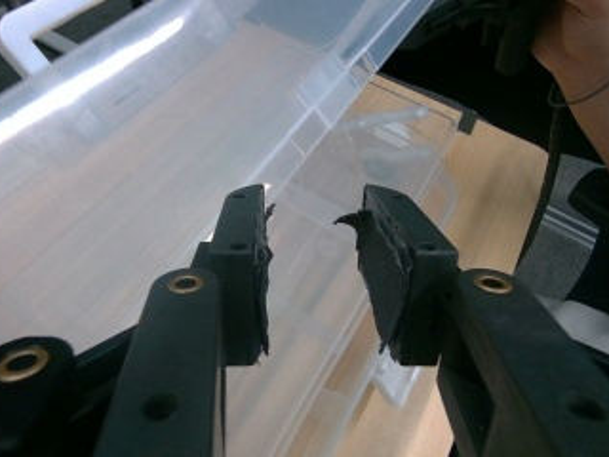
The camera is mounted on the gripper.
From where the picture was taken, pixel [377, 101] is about 54 cm away.
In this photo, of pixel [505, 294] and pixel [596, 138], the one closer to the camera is pixel [505, 294].
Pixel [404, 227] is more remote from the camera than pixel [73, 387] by 3 cm.
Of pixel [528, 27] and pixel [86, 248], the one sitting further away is pixel [528, 27].
